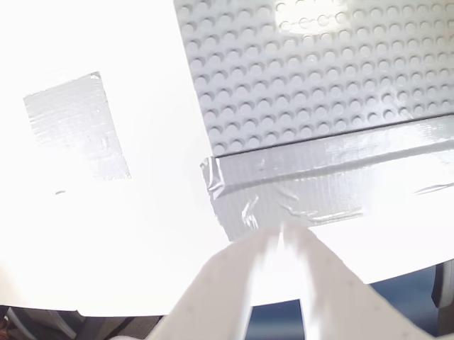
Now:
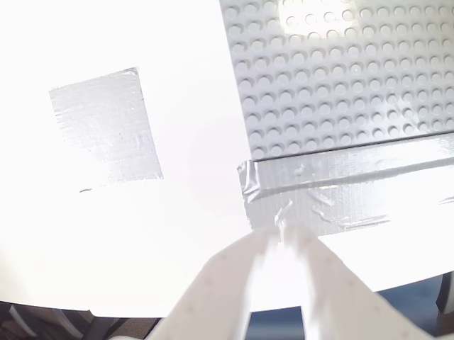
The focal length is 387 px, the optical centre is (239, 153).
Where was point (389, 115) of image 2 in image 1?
[351, 104]
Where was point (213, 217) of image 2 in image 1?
[181, 214]
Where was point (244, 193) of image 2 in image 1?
[209, 190]
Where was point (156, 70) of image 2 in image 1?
[117, 73]
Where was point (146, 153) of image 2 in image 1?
[113, 153]
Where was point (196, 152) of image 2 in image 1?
[160, 151]
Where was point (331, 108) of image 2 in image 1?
[289, 100]
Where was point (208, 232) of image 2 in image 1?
[178, 230]
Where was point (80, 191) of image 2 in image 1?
[57, 193]
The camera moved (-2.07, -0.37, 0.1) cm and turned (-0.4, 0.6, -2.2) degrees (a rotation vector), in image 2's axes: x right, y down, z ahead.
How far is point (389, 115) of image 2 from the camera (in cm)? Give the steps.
Match in image 1: (351, 104)
Lens distortion: too large to triangulate
Depth by eye: about 17.4 cm
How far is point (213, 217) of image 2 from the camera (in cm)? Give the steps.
Match in image 1: (181, 214)
Lens distortion: small
Corrected for the turn = (181, 214) rotated by (0.4, -0.6, 2.2) degrees = (175, 209)
Parallax in x = 175 - 213 = -38 px
Pixels from centre = 175 - 239 = -64 px
Depth = (focal length * move right - pixels from centre * move ahead) / parallax = (387 * (-2.07) - (-64) * 0.1) / (-38) = (-801.09 - (-6.4)) / (-38) = -794.69 / (-38) = 20.9 cm
